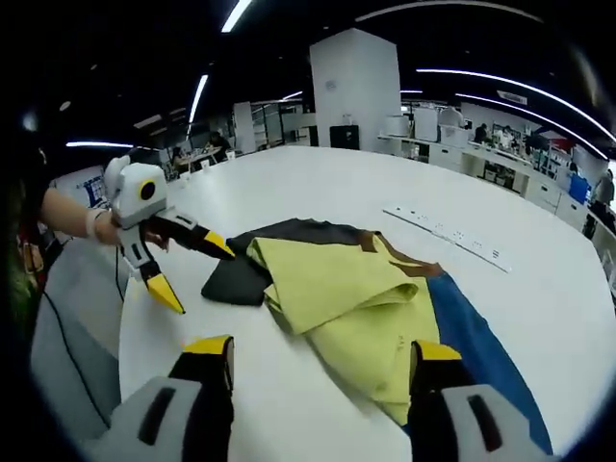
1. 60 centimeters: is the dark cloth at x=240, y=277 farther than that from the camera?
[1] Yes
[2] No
[2]
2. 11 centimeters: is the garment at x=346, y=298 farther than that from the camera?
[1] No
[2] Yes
[2]
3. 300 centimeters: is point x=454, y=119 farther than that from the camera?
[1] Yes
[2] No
[2]
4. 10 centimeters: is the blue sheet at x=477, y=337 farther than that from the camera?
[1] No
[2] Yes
[2]
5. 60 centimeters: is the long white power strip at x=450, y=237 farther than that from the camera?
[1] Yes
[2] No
[2]
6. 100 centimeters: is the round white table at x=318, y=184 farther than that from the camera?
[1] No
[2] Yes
[1]
